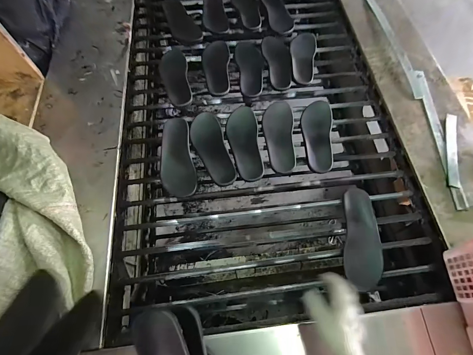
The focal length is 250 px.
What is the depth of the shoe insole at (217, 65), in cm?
82.5
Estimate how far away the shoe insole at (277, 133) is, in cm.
71.6
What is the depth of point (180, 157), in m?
0.663
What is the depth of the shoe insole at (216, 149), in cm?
69.9
